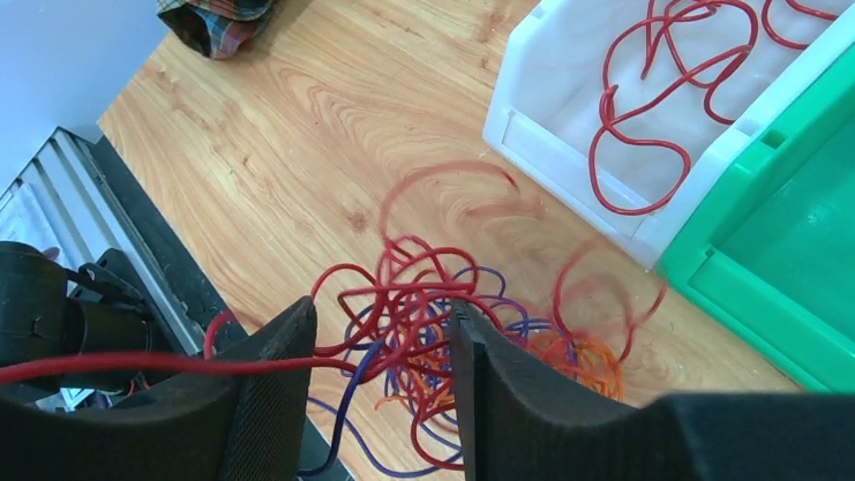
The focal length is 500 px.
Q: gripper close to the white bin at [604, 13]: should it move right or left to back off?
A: left
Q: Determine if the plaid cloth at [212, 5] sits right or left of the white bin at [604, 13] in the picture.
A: left
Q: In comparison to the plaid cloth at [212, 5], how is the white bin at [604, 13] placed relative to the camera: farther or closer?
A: closer
